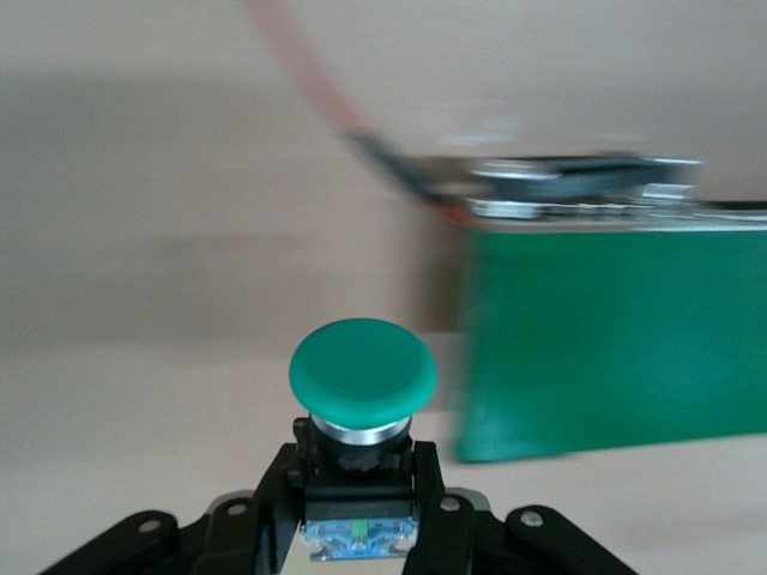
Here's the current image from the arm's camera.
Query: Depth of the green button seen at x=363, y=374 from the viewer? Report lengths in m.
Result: ~0.121 metres
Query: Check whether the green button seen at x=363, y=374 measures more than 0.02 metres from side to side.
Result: Yes
